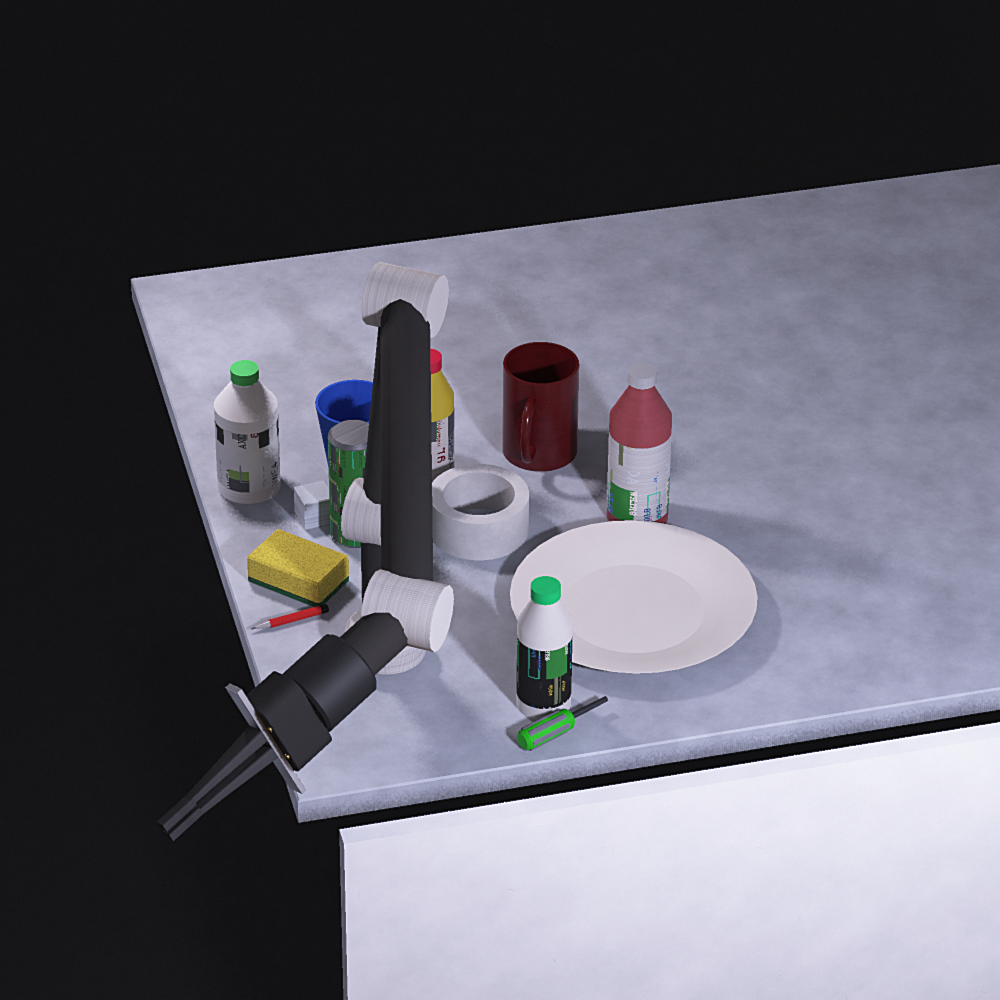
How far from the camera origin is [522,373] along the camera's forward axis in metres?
4.202

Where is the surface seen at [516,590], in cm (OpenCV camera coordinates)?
(1.7, 9.3, 399.0)

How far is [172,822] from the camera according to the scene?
341.3 centimetres

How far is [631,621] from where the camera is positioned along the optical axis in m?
3.976

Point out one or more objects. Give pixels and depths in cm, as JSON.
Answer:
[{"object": "sponge", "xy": [298, 568], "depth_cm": 399.6}, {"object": "cube", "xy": [312, 504], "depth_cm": 408.6}]

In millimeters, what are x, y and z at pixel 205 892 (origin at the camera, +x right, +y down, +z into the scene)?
(-374, 498, 4913)

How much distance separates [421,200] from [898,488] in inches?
85.96

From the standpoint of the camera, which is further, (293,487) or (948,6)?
(948,6)

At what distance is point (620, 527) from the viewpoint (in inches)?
160.59

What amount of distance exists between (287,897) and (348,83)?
201.6cm

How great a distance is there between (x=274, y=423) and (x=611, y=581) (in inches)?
15.67

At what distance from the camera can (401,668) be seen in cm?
390.5

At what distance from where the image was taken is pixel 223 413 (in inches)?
160.78

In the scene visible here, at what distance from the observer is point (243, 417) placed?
13.374 ft

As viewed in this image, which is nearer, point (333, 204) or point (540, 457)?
point (540, 457)

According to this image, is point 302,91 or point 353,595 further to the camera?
point 302,91

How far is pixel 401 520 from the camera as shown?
3.555 metres

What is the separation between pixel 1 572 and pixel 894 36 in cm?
204.8
